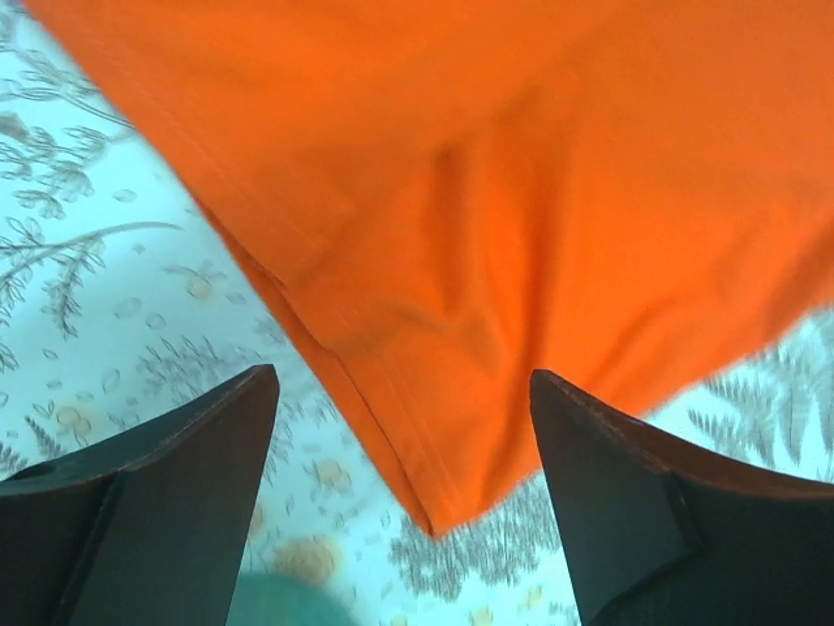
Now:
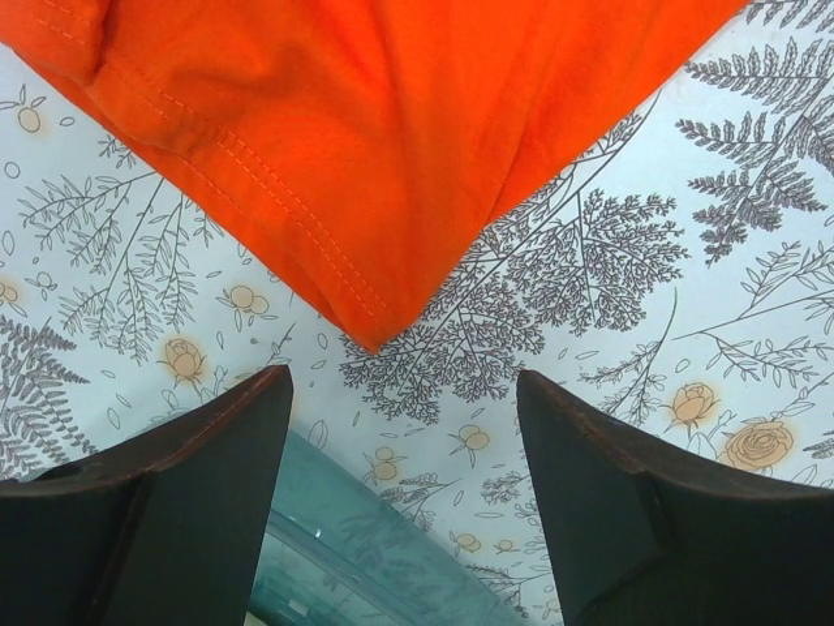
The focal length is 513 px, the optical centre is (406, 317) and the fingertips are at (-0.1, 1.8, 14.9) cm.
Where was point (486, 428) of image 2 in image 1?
[494, 610]
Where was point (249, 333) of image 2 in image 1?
[320, 503]
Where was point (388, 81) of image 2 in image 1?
[524, 349]
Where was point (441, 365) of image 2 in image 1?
[477, 553]
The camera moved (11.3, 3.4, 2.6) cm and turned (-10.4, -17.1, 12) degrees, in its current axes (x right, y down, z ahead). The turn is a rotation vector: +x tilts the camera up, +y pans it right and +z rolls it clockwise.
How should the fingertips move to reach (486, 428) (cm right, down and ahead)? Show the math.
In image 1: (494, 610)
Lens distortion: small
Without the rotation = (494, 610) rotated by (10.4, 17.1, -12) degrees = (704, 482)
Disparity in x = 704 - 486 = 218 px
Pixels from centre = 704 - 406 = 298 px
Depth = (focal length · move right - pixels from centre · move ahead) / disparity = (513 · 11.3 - 298 · 2.6) / 218 = (5796.9 - 774.8) / 218 = 5022.1 / 218 = 23.0 cm
Right of the camera = (x - centre x) · depth / focal length = (486 - 406) · 23.0 / 513 = 3.6 cm
Down from the camera = (y - centre y) · depth / focal length = (428 - 317) · 23.0 / 513 = 5.0 cm
From the fingertips = (right, down, depth) - fingertips = (3.6, 5.0, 23.0) - (-0.1, 1.8, 14.9) = (3.7, 3.2, 8.1) cm
Between the fingers? no
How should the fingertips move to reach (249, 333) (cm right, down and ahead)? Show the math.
In image 1: (320, 503)
Lens distortion: small
Without the rotation = (320, 503) rotated by (10.4, 17.1, -12) degrees = (503, 401)
Disparity in x = 503 - 249 = 254 px
Pixels from centre = 503 - 406 = 97 px
Depth = (focal length · move right - pixels from centre · move ahead) / disparity = (513 · 11.3 - 97 · 2.6) / 254 = (5796.9 - 252.2) / 254 = 5544.7 / 254 = 21.8 cm
Right of the camera = (x - centre x) · depth / focal length = (249 - 406) · 21.8 / 513 = -6.7 cm
Down from the camera = (y - centre y) · depth / focal length = (333 - 317) · 21.8 / 513 = 0.7 cm
From the fingertips = (right, down, depth) - fingertips = (-6.7, 0.7, 21.8) - (-0.1, 1.8, 14.9) = (-6.6, -1.1, 6.9) cm
Between the fingers? no
